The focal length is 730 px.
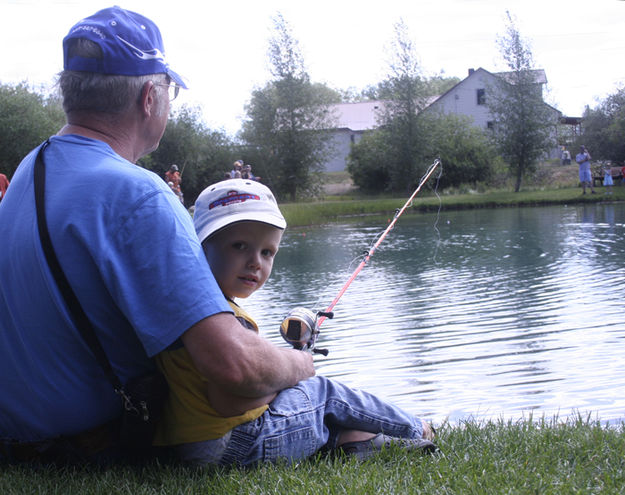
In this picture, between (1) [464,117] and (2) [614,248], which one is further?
(1) [464,117]

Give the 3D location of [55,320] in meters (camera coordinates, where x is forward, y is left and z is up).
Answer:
(1.95, 0.69, -0.20)

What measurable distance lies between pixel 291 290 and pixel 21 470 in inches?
302

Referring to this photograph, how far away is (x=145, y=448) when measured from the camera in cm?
224

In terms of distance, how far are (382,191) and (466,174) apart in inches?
206

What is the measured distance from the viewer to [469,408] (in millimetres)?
4223

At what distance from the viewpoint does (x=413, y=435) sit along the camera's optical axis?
8.37ft

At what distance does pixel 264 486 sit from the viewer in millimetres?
2123

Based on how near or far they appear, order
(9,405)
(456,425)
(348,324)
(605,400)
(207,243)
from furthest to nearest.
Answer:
(348,324)
(605,400)
(456,425)
(207,243)
(9,405)

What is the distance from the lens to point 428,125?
39531 millimetres

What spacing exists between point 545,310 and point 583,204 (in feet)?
66.2

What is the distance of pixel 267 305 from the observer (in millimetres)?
8797

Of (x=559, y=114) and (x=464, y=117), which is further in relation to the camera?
(x=464, y=117)

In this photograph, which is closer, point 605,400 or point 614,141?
point 605,400

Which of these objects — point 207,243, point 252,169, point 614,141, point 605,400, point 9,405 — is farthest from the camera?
point 252,169

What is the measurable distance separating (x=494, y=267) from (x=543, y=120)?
89.5ft

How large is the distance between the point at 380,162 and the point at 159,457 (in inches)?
1674

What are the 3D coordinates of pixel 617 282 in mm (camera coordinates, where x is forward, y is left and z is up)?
(8562, -3582, -411)

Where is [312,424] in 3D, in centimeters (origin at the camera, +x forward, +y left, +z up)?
(233, 0, -56)

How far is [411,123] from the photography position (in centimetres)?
3947

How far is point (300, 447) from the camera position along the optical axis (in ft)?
7.69

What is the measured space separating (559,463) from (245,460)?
0.99 meters

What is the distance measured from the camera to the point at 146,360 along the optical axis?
205 centimetres
